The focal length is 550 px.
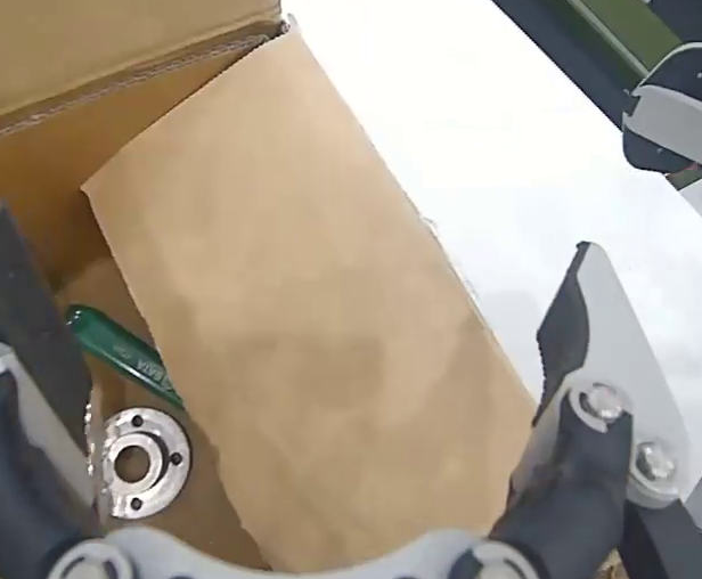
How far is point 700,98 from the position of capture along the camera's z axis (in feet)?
0.821

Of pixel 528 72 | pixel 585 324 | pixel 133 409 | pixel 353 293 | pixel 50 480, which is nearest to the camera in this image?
pixel 50 480

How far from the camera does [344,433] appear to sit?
21.8cm

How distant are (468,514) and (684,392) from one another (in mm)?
290

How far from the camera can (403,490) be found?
0.704 ft

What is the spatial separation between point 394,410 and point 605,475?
13.5 centimetres

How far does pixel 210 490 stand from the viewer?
0.313 meters

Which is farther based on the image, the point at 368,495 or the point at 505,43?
the point at 505,43

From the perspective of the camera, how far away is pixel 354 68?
41.5cm

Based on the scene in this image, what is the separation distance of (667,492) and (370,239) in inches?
5.61

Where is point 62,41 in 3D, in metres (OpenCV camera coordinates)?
(-0.105, -0.089, 0.179)

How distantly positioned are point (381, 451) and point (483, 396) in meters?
0.044

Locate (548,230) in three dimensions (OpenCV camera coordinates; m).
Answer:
(0.149, -0.045, 0.423)

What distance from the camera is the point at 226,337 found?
0.226 meters

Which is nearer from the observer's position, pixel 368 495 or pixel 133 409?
pixel 368 495

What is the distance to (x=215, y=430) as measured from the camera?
22.9 centimetres

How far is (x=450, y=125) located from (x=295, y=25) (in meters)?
0.225

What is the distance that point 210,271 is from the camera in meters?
0.226

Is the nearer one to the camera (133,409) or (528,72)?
(133,409)

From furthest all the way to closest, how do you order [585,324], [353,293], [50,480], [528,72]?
[528,72]
[353,293]
[585,324]
[50,480]

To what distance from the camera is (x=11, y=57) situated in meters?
0.172

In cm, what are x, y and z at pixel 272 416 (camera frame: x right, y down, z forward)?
(-3.1, 5.1, 22.4)

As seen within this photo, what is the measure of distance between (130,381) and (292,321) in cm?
14.7
